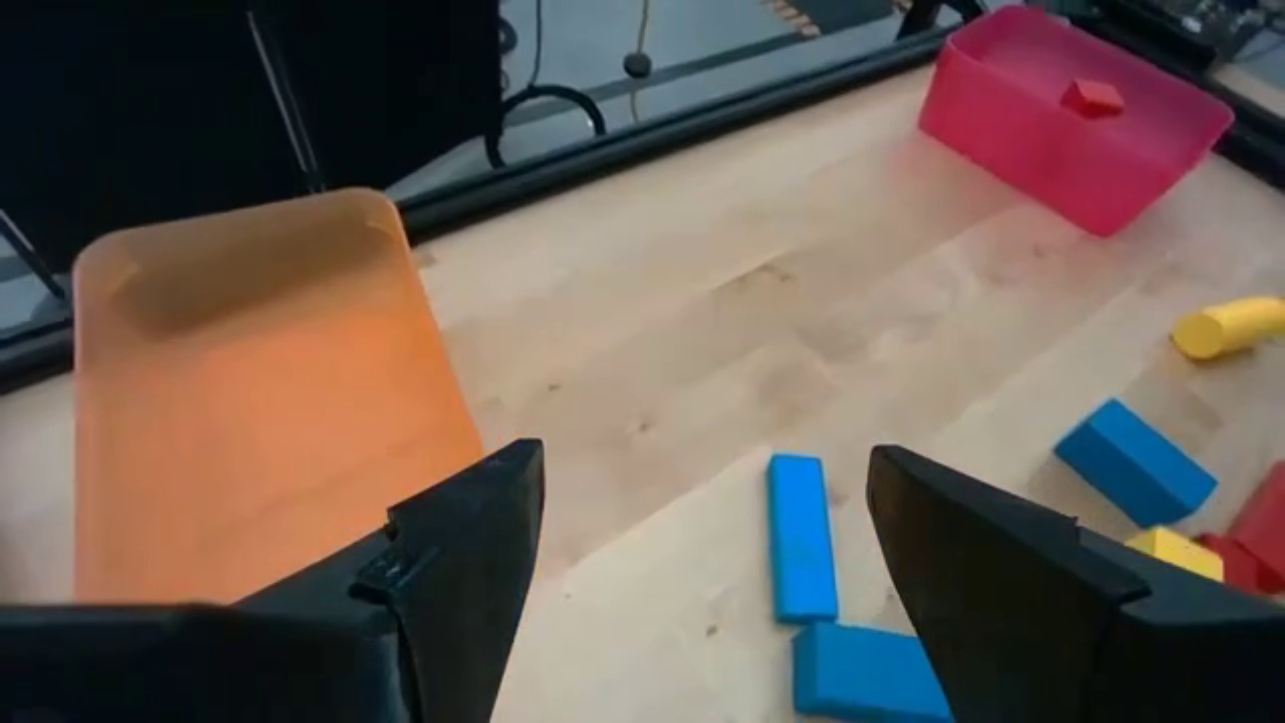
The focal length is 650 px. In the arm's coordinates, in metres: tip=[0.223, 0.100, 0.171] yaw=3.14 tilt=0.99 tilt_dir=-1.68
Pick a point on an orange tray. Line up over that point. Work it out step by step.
Orange tray: at (274, 420)
Where the gripper would land: (601, 688)
Gap right in the image ≈ -0.158 m
Gap up in the image ≈ 0.111 m
Image right, in the arm's axes = (cos(yaw), sin(yaw)) = (cos(3.14), sin(3.14)) = (-1.000, 0.002)
Image up, in the arm's axes = (-sin(yaw), cos(yaw)) = (-0.002, -1.000)
Move = gap right * image right + gap up * image up = -0.158 * (-1.000, 0.002) + 0.111 * (-0.002, -1.000) = (0.158, -0.111) m
Goal = tip + move = (0.223, 0.100) + (0.158, -0.111) = (0.381, -0.011) m
Length of the move = sqrt(0.158^2 + (-0.111)^2) = 0.193 m
Lined up already (within 0.02 m)? 0.193 >= 0.02, so no
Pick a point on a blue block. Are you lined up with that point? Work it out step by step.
Blue block: at (1127, 460)
Where the gripper would land: (601, 688)
Gap right in the image ≈ 0.258 m
Gap up in the image ≈ 0.103 m
Image right, in the arm's axes = (cos(yaw), sin(yaw)) = (cos(3.14), sin(3.14)) = (-1.000, 0.002)
Image up, in the arm's axes = (-sin(yaw), cos(yaw)) = (-0.002, -1.000)
Move = gap right * image right + gap up * image up = 0.258 * (-1.000, 0.002) + 0.103 * (-0.002, -1.000) = (-0.258, -0.102) m
Goal = tip + move = (0.223, 0.100) + (-0.258, -0.102) = (-0.035, -0.002) m
Length of the move = sqrt((-0.258)^2 + (-0.102)^2) = 0.277 m
Lined up (within 0.02 m)? 0.277 >= 0.02, so no
